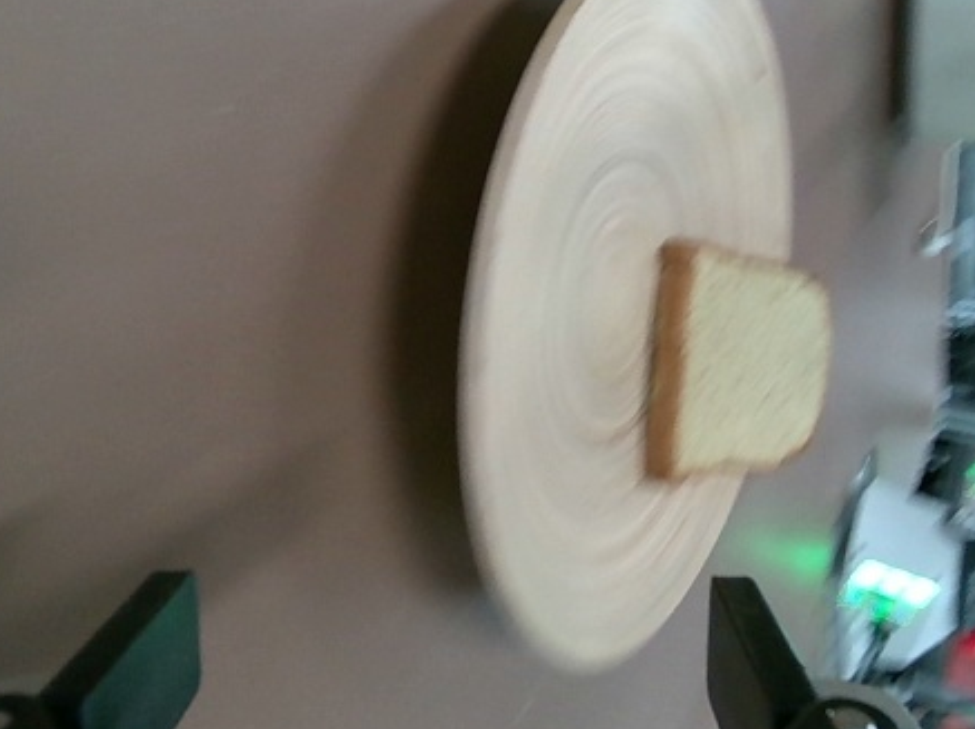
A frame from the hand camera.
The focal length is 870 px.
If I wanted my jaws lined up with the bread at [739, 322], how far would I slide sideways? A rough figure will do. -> right 13 centimeters
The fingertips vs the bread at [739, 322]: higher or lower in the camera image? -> lower
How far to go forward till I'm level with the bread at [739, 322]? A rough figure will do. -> 29 centimeters
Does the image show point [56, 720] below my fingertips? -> yes
